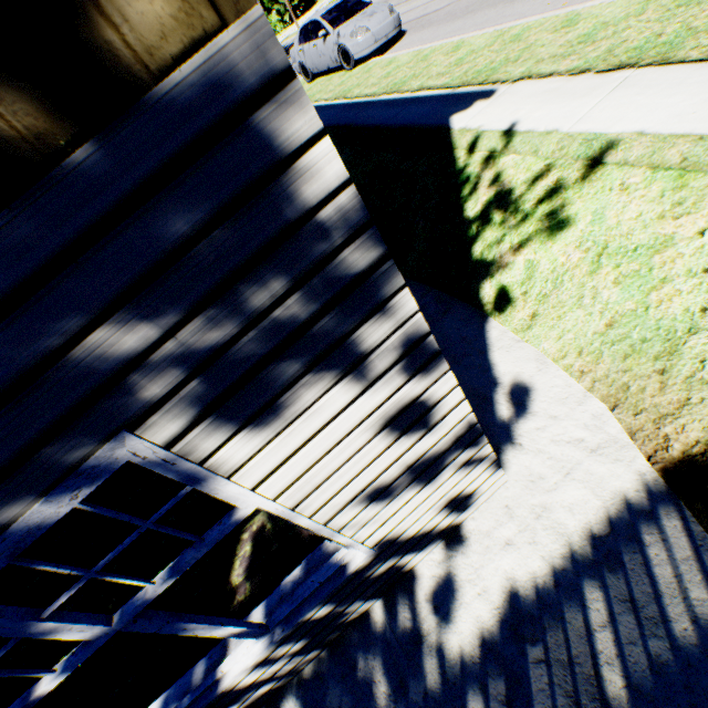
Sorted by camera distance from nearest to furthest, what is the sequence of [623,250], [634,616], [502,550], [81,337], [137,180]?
[137,180]
[81,337]
[634,616]
[502,550]
[623,250]

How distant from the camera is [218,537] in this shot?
175 cm

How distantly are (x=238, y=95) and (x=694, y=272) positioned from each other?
142 inches

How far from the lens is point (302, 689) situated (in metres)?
3.03

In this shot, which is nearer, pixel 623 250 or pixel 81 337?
pixel 81 337

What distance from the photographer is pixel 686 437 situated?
8.73 ft

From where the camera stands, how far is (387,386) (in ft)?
5.92

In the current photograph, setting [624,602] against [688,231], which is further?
[688,231]

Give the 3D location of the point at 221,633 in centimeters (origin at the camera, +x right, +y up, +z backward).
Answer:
(-85, -180, -228)

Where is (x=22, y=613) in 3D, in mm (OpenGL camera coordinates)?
(-1360, -1065, -1453)

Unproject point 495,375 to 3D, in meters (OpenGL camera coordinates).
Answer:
(1.55, -0.24, -3.89)

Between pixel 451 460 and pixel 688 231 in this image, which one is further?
pixel 688 231

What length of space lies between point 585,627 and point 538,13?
32.3ft

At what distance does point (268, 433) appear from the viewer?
5.18ft

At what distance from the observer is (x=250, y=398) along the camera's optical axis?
144cm

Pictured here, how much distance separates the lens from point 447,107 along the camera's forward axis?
19.8 ft

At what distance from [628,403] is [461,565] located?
78.7 inches

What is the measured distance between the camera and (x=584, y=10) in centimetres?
570

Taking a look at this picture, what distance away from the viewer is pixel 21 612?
1.45 meters

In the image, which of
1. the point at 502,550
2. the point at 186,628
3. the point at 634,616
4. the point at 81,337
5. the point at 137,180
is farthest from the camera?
the point at 502,550

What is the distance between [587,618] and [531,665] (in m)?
0.51

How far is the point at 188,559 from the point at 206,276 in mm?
1423

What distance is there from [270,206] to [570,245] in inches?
144
